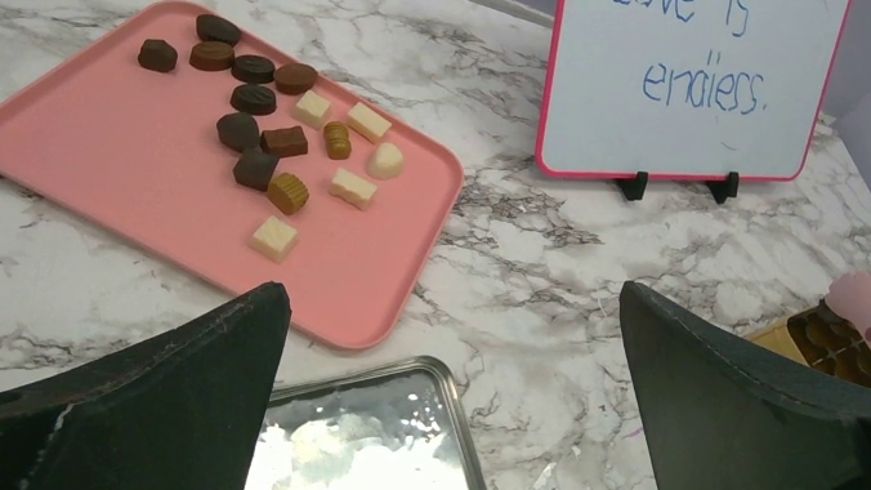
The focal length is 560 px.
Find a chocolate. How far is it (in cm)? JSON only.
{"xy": [251, 97], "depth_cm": 45.7}
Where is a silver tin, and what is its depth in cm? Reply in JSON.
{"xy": [366, 458], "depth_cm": 36.1}
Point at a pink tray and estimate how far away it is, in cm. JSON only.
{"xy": [99, 138], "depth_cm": 39.9}
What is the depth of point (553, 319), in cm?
48.7
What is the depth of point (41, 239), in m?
0.352
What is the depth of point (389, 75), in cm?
56.2
